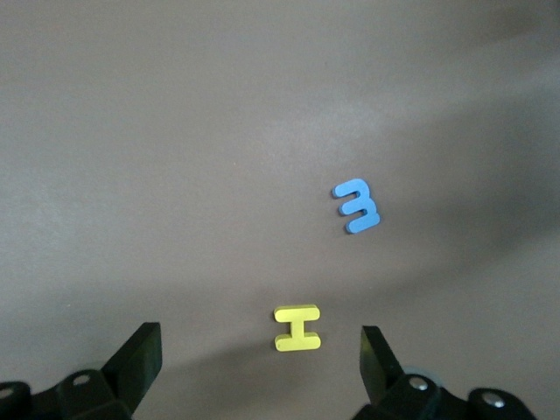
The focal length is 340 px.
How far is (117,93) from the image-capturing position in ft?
0.758

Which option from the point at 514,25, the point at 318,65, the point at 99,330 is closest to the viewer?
the point at 99,330

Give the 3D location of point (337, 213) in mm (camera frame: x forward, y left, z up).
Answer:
(249, -40, 0)

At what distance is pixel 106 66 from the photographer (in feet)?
0.755

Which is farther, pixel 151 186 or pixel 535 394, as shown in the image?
pixel 535 394

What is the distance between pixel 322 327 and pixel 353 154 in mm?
129

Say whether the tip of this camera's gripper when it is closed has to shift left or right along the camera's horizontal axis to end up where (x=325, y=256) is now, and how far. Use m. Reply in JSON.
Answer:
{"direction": "right", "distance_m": 0.041}

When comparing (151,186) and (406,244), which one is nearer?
(151,186)

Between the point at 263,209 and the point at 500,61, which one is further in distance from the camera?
the point at 500,61

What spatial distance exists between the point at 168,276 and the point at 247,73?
6.04 inches

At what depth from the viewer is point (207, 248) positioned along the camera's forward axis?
237 millimetres

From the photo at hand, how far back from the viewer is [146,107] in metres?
0.233

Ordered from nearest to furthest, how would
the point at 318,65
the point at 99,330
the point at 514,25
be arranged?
1. the point at 99,330
2. the point at 318,65
3. the point at 514,25

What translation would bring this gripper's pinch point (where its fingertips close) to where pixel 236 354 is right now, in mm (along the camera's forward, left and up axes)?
(73, 22, -37)

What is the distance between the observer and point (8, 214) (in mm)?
221

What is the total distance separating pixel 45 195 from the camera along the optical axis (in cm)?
22.4

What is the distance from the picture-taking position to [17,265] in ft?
0.725

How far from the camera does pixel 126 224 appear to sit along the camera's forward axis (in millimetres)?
230

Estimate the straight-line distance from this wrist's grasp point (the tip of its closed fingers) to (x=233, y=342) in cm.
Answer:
8.2

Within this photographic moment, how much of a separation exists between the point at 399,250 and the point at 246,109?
153 mm

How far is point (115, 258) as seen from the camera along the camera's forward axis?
0.229 m

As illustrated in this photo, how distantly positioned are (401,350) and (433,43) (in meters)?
0.236

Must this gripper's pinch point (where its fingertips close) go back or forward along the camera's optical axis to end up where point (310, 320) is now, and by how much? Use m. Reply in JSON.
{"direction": "forward", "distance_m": 0.080}

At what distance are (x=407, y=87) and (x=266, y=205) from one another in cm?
14.0

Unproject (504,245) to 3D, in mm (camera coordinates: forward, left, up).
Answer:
(264, -174, -25)

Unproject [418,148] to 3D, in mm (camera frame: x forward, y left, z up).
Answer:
(257, -103, 50)

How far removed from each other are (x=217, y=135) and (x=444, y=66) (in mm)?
183
